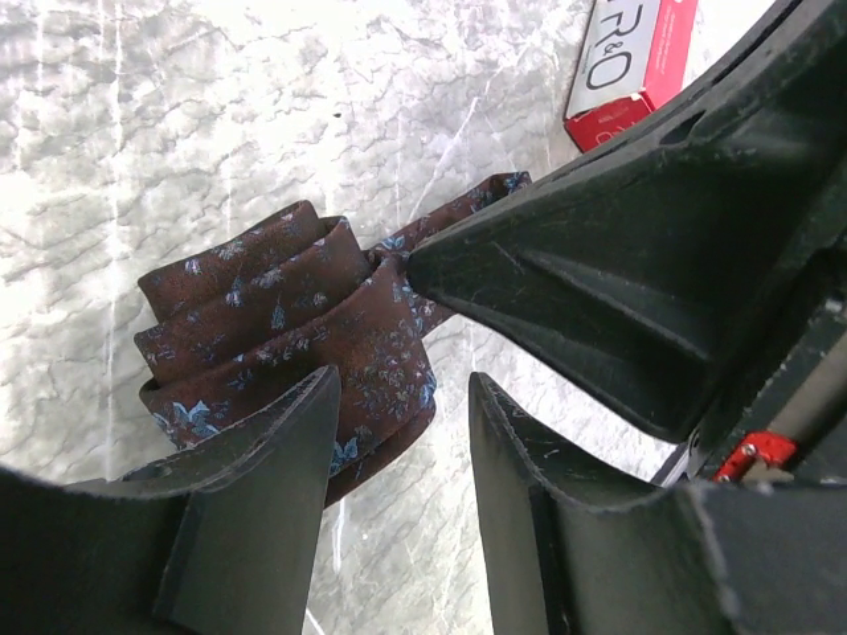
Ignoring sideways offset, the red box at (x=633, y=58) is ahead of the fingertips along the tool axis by 0.216 m.
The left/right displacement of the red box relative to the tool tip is 0.121 m to the right.
